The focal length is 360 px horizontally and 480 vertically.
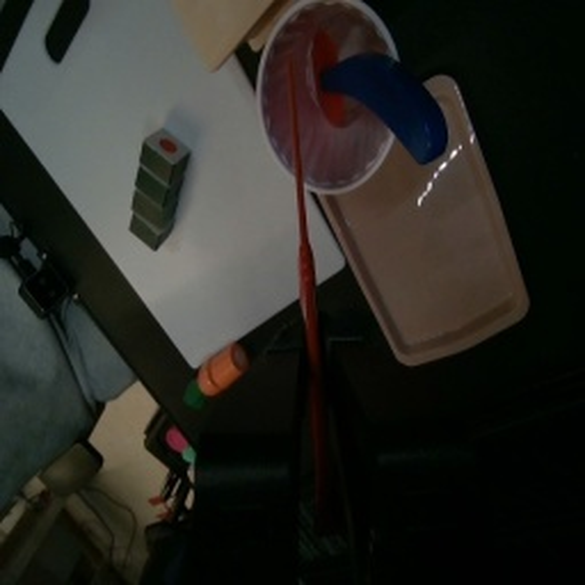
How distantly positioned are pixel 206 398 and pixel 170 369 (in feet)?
0.217

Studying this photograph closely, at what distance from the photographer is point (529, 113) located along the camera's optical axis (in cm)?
30.2

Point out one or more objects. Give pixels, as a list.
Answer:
- red knife (305, 298)
- cup (305, 138)

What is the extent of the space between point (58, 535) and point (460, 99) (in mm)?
2884

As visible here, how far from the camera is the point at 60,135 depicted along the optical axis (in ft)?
1.390

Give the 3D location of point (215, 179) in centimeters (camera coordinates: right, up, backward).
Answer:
(-8.8, 9.5, -39.8)

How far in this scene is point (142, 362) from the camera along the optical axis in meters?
0.563

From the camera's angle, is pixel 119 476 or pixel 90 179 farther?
pixel 119 476

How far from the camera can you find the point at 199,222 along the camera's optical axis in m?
0.427

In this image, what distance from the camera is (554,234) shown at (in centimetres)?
33.7

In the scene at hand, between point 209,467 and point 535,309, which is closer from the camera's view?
point 209,467

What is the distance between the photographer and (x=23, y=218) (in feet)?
1.629

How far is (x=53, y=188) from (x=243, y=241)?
0.262 metres

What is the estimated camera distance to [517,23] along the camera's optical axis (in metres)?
0.279

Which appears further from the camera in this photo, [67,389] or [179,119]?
[67,389]

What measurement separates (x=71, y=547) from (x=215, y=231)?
2.688 metres

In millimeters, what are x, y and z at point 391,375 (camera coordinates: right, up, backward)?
(25, -16, -92)

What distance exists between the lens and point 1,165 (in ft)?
1.527
